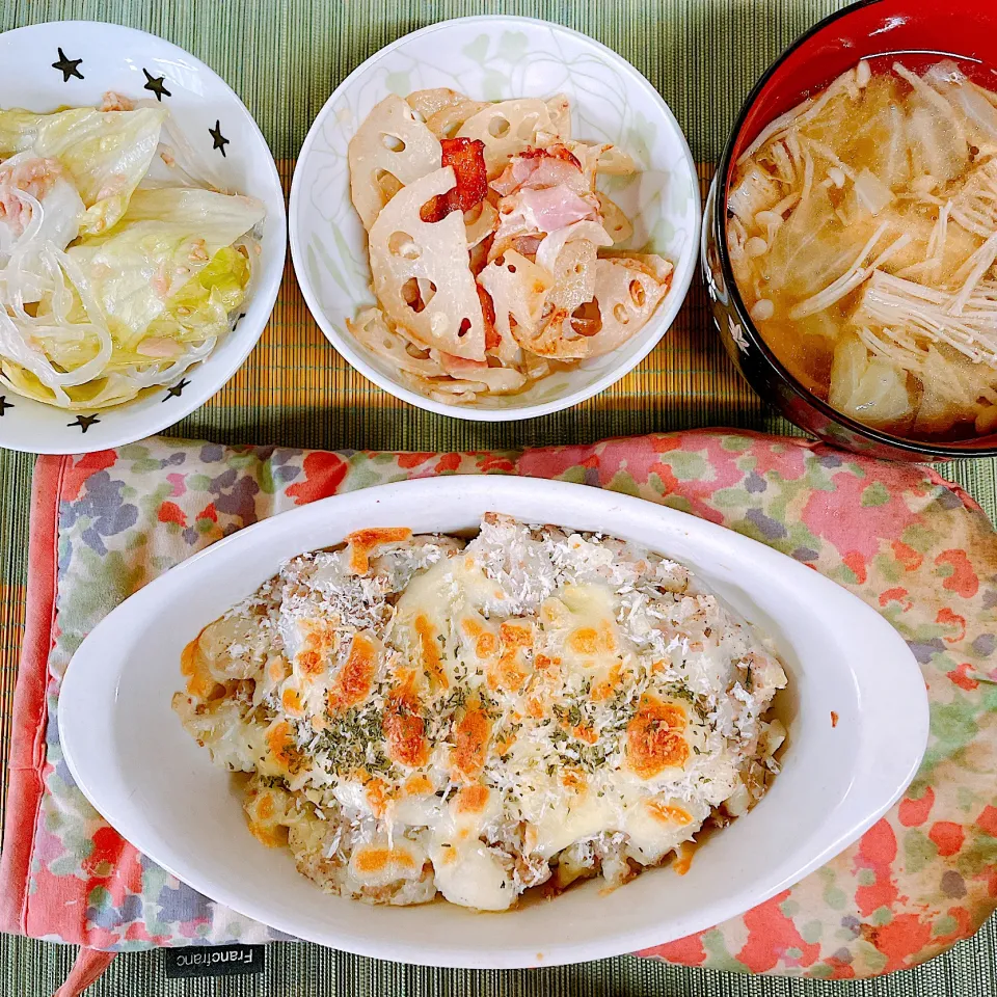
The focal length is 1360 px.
Tip to tip, the francfranc label tag measures about 1.3 inches.
Width-wise, the floral patterned bowl seen at x=495, y=78 comes in at 4.9 inches.
The longest side of the white ceramic rim seen at x=569, y=501 is approximately 9.7 inches.
